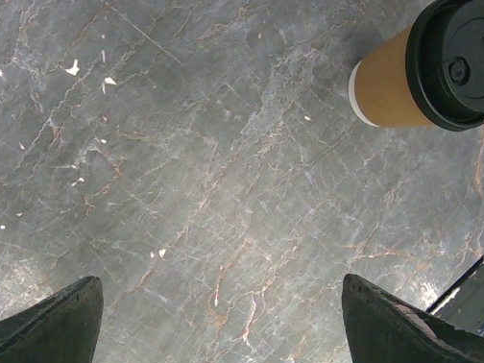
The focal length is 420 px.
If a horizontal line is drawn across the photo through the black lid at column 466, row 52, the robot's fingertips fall below it.
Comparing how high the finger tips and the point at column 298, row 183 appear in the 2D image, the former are lower.
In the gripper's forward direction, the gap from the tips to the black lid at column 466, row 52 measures 17.4 centimetres.
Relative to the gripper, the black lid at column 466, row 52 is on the right.
